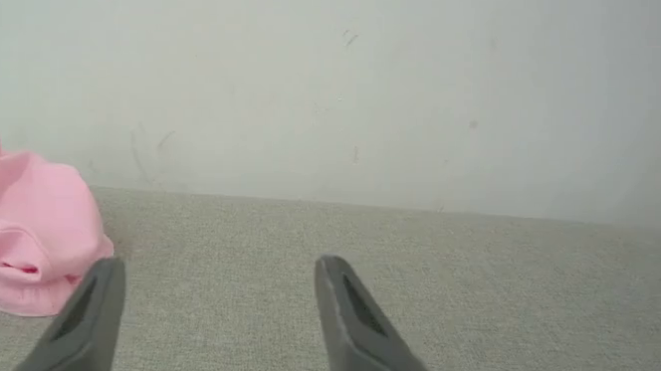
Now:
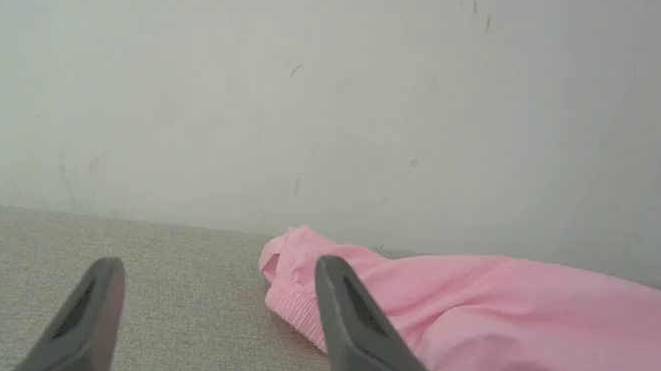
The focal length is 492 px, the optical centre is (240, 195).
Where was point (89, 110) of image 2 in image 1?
[156, 93]
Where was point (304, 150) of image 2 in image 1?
[361, 117]
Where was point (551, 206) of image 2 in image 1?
[619, 159]
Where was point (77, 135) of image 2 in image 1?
[146, 116]
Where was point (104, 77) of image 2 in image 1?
[168, 60]
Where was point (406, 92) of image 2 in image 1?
[463, 54]
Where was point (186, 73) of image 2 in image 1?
[245, 50]
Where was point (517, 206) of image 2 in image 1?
[582, 161]
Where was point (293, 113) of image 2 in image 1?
[349, 82]
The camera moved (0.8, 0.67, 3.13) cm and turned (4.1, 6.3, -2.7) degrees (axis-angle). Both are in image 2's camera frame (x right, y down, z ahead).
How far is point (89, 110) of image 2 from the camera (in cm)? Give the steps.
Same point in image 1: (156, 93)
Lens distortion: small
With the camera's turn undone = (156, 93) rotated by (-4.1, -6.3, 2.7) degrees = (105, 122)
Shift in x = 105 - 89 = 16 px
Pixels from centre = 105 - 240 = -135 px
Depth = (focal length × move right - pixels from centre × move ahead) / shift = (492 × 0.8 - (-135) × 3.13) / 16 = (393.6 - (-422.55)) / 16 = 816.15 / 16 = 51.0 cm
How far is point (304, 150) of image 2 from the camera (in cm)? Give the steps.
Same point in image 1: (361, 117)
Lens distortion: small
With the camera's turn undone = (361, 117) rotated by (-4.1, -6.3, 2.7) degrees = (307, 158)
Shift in y = 158 - 150 = 8 px, too small to triangulate
Depth ≈ 54.2 cm
